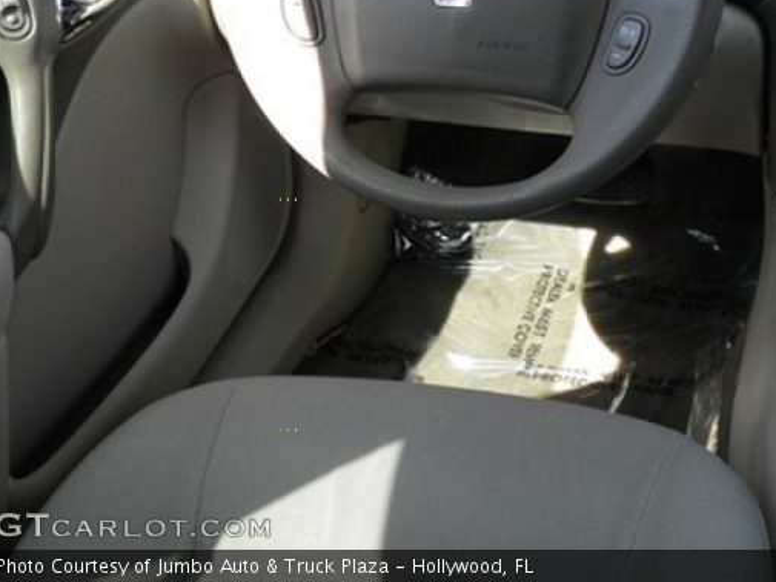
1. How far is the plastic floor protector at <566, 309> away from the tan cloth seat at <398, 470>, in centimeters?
Approx. 64.0 centimeters
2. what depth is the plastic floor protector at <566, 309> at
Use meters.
Approx. 1.857 meters
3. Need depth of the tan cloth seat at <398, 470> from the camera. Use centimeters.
Approx. 122.7 centimeters
